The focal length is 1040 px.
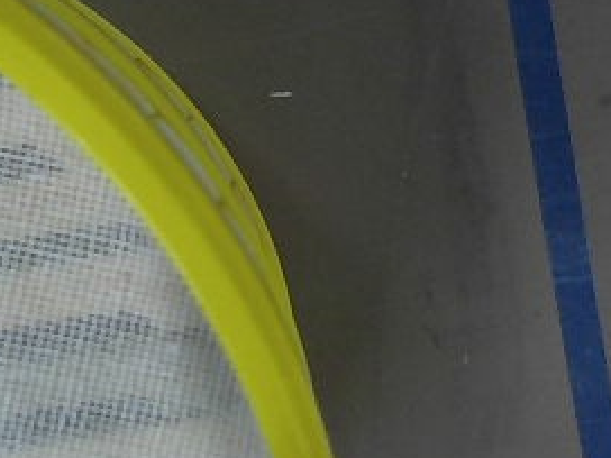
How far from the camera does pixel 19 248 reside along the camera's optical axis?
158 mm

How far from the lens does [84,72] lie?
125 mm

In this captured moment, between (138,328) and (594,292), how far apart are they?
14.3 centimetres

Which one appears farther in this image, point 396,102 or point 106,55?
point 396,102

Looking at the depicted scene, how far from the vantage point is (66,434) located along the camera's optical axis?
16.2cm

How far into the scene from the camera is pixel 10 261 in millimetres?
158

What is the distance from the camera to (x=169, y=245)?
0.127 m

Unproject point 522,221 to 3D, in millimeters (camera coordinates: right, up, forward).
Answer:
(53, 2, 260)

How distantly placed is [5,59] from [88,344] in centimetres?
5.4

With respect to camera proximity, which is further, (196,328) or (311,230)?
(311,230)

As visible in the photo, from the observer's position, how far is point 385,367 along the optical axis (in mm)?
263

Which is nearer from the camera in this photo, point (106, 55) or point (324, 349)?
point (106, 55)

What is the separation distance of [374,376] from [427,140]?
60 millimetres

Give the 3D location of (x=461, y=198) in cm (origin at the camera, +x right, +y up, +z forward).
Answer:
(3.8, 0.8, 25.8)

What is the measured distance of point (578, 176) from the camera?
259 millimetres

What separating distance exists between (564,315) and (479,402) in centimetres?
3.1

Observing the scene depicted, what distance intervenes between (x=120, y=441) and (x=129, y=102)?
59 millimetres

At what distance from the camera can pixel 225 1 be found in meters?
0.247

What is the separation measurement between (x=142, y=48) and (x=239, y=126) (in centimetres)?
3.0

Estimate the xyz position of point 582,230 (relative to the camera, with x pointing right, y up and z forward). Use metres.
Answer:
(0.068, 0.000, 0.261)

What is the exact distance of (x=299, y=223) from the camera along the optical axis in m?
0.256
